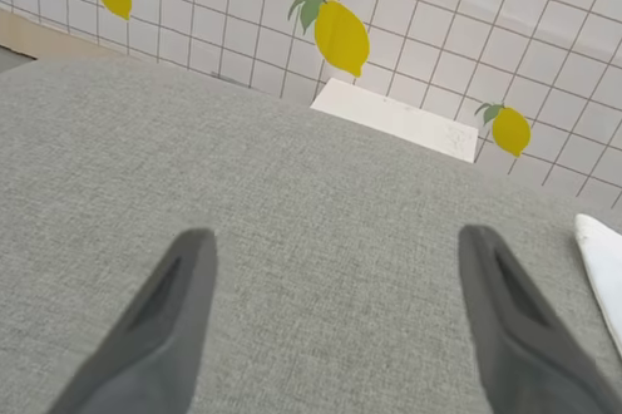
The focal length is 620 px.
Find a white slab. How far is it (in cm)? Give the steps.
Pixel: (400, 117)
Endpoints: (320, 91), (475, 145)
Apparent size = √((475 − 320)² + (145 − 91)²) = 164 px
Physical size ≈ 21.1 cm
Distance = focal length × physical size ÷ apparent size = 620 × 21.1 ÷ 164 = 79.8 cm
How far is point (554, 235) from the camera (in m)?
0.288
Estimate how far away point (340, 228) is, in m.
0.257
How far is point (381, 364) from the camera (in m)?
0.203
